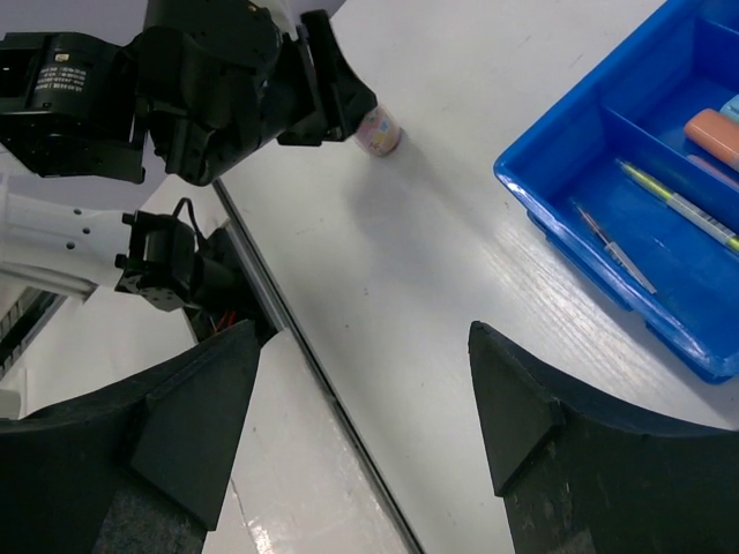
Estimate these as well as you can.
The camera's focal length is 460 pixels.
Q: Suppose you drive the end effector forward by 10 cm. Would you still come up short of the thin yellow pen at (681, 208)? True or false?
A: true
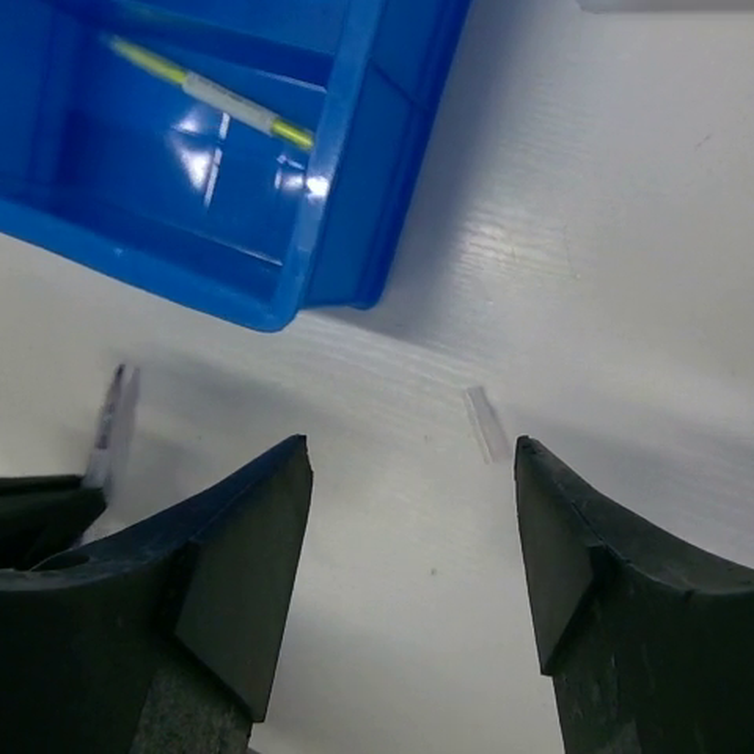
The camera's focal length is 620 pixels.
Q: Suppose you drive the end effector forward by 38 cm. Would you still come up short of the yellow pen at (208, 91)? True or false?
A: false
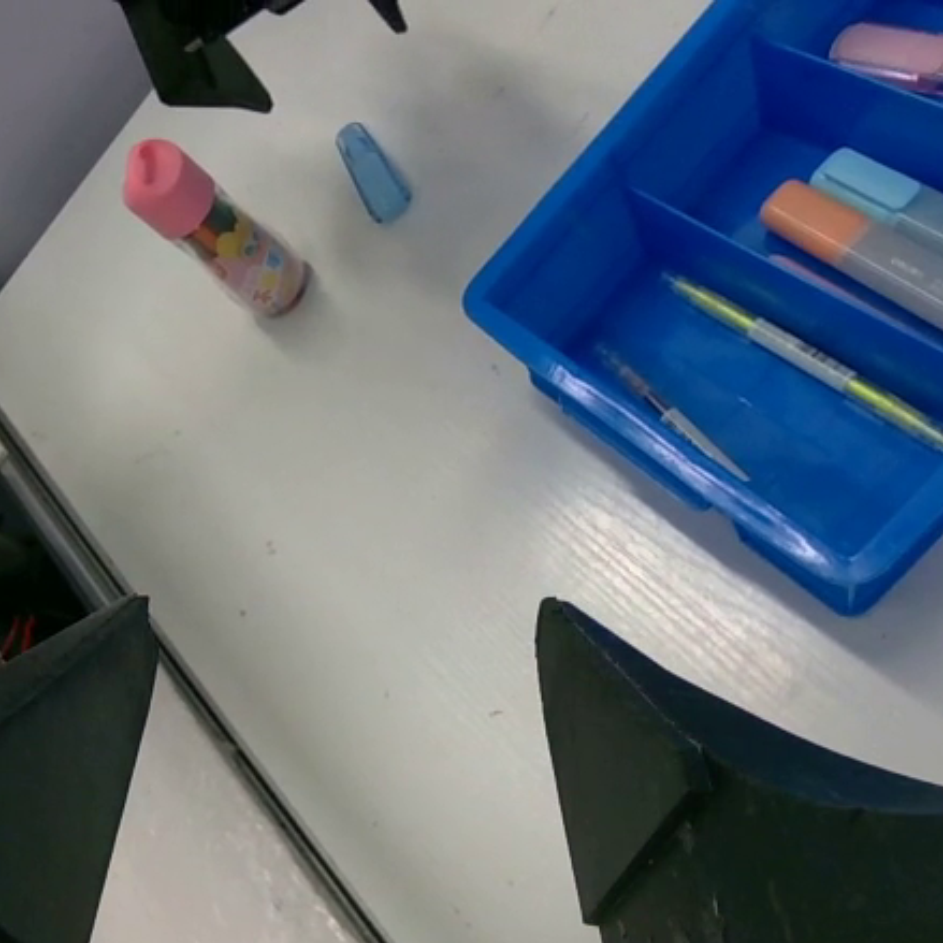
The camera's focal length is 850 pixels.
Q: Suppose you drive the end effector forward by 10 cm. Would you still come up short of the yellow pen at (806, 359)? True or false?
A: true
